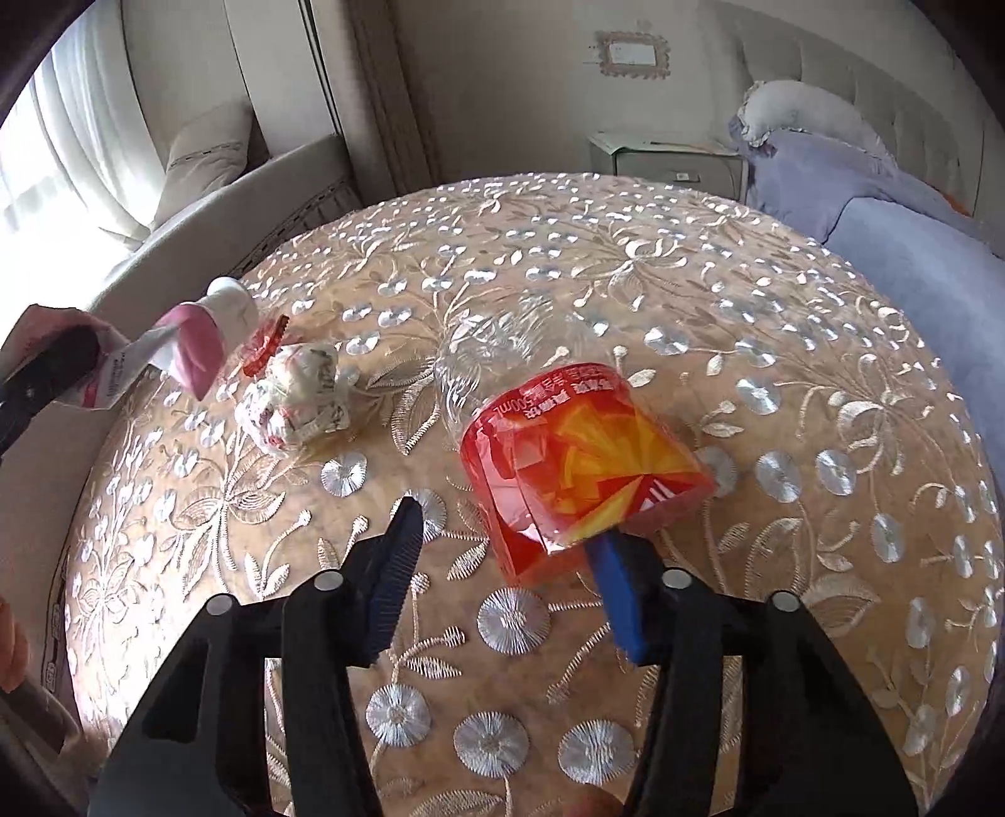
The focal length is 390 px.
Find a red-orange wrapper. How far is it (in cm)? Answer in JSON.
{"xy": [563, 460], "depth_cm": 10.5}
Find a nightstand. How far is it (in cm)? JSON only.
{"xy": [710, 168], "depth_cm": 90.1}
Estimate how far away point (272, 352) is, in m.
0.236
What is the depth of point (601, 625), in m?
0.113
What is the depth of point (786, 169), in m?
0.689
